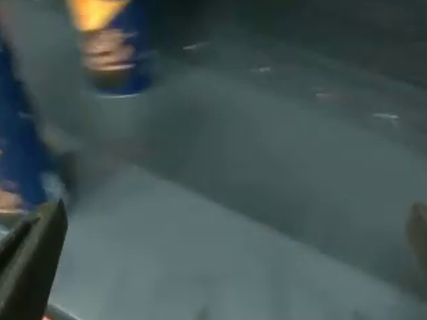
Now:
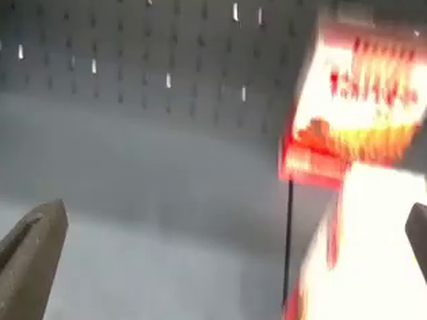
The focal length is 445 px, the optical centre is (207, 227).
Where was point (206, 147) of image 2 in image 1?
[388, 161]
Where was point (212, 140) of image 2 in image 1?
[396, 154]
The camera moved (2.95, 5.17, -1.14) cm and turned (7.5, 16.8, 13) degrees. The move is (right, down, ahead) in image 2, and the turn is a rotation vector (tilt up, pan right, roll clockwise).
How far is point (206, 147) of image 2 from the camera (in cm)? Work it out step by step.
Same point in image 1: (388, 161)
Lens distortion: small
Without the rotation = (388, 161) rotated by (-7.5, -16.8, -13) degrees = (237, 200)
Parallax in y = 200 − 147 = 53 px
Pixels from centre = 200 − 227 = -27 px
Depth = (focal length × move down − pixels from centre × move ahead) / parallax = (445 × 5.17 − (-27) × (-1.14)) / 53 = (2300.65 − 30.78) / 53 = 2269.87 / 53 = 42.8 cm
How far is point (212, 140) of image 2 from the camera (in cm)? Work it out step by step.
Same point in image 1: (396, 154)
Lens distortion: small
Without the rotation = (396, 154) rotated by (-7.5, -16.8, -13) degrees = (242, 193)
Parallax in y = 193 − 140 = 53 px
Pixels from centre = 193 − 227 = -34 px
Depth = (focal length × move down − pixels from centre × move ahead) / parallax = (445 × 5.17 − (-34) × (-1.14)) / 53 = (2300.65 − 38.76) / 53 = 2261.89 / 53 = 42.7 cm
